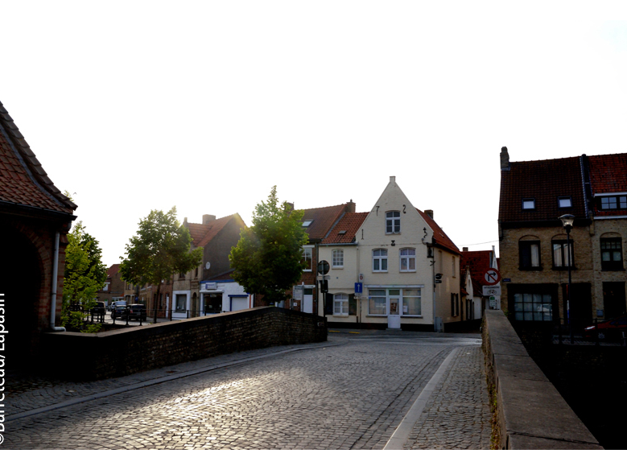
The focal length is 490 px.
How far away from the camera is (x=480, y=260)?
168 ft

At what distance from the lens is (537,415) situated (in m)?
3.76

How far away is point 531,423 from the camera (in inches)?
140

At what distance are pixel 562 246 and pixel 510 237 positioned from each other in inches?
118

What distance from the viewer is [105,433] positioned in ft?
18.6

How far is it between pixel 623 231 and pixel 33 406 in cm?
3178

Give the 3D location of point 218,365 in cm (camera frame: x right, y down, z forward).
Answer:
(-220, 303, 1139)

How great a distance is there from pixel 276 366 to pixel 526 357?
5968mm

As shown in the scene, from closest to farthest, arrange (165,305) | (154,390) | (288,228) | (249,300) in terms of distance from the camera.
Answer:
1. (154,390)
2. (288,228)
3. (249,300)
4. (165,305)

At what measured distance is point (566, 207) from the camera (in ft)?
104

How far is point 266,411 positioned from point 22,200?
19.9 ft

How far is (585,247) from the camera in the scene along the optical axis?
30294mm

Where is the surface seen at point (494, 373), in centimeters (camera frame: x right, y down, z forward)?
(239, 183, 655)

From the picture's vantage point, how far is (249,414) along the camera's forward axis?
6.65m

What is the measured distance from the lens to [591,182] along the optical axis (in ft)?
104

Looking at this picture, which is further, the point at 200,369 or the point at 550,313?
the point at 550,313

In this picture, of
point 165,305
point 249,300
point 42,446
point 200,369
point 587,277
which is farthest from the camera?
point 165,305

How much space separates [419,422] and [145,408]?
3809 millimetres

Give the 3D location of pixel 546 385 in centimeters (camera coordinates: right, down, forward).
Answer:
(236, 152, 503)

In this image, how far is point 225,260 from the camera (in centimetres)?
4822

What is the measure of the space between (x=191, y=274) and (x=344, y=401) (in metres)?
41.1

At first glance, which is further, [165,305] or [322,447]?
[165,305]

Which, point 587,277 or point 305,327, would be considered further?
point 587,277
